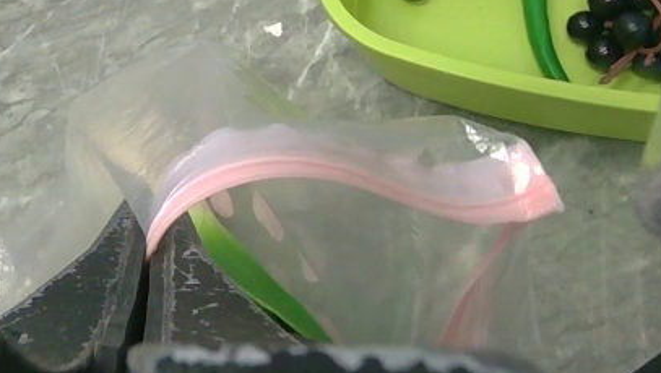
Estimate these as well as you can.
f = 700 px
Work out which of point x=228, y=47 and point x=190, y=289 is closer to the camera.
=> That would be point x=190, y=289.
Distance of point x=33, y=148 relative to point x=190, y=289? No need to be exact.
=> Around 38 cm, point to point.
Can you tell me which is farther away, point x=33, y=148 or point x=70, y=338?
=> Point x=33, y=148.
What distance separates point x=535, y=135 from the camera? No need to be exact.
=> The depth is 41 cm.
